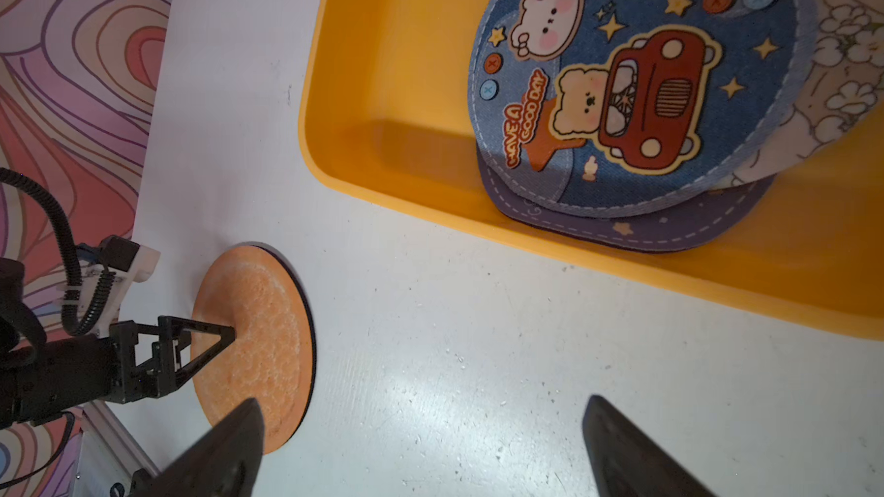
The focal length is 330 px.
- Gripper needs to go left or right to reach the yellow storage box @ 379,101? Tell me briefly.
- left
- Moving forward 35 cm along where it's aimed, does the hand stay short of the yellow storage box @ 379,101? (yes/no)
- no
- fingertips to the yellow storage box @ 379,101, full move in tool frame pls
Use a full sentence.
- Move the gripper 5.0 cm left, 4.9 cm up and 25.5 cm forward.
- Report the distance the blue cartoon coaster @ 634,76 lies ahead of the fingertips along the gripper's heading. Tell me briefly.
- About 15.0 cm, forward only.
